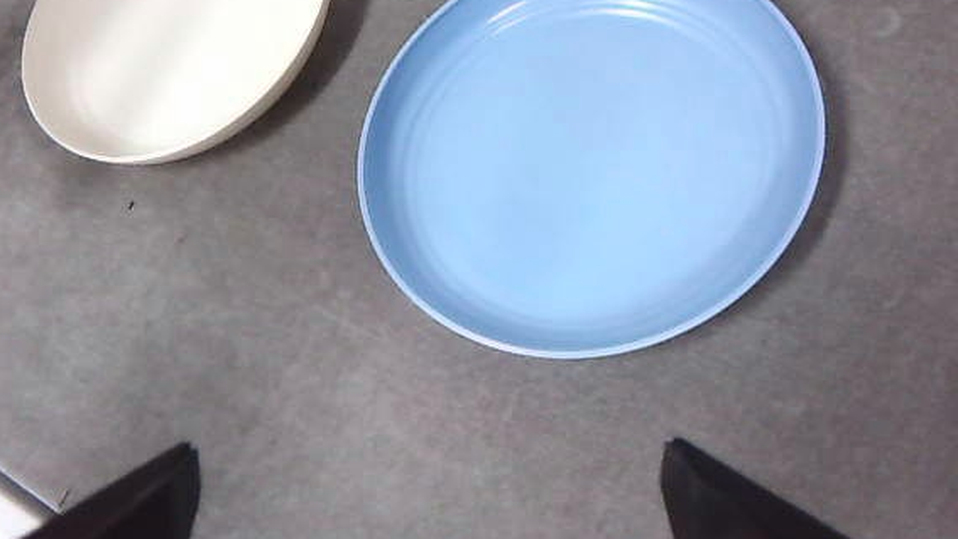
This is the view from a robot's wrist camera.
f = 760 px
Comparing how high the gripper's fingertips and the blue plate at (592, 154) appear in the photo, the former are lower.
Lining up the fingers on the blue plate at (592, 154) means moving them 74 mm right and 1 mm up.
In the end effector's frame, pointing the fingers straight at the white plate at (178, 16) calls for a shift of 151 mm left and 56 mm up.
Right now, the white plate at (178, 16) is 413 mm from the gripper tips.
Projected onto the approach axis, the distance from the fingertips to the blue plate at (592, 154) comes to 243 mm.
